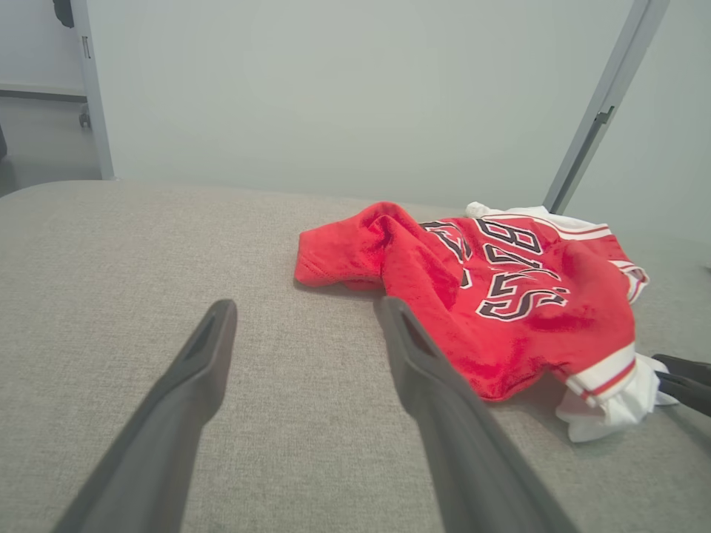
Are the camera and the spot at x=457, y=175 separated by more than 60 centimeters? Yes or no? yes
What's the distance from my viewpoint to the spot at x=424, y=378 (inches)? That's 3.0 inches.
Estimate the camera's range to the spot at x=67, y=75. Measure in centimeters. Depth: 204.4 centimeters.
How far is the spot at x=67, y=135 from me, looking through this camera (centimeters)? I'd estimate 175.6 centimeters.
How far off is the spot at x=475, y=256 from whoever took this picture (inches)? Estimated at 14.1 inches.
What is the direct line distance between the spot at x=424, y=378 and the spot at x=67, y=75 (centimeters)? Around 294.6 centimeters, point to point.
